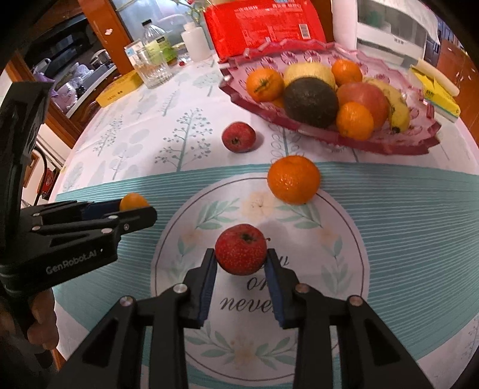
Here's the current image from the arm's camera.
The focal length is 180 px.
will need to grip the small red fruit at <240, 247>, how wide is it
Answer in cm. Roughly is fine. Reply in plain English. Answer: The width of the small red fruit at <240, 247> is 3 centimetres.
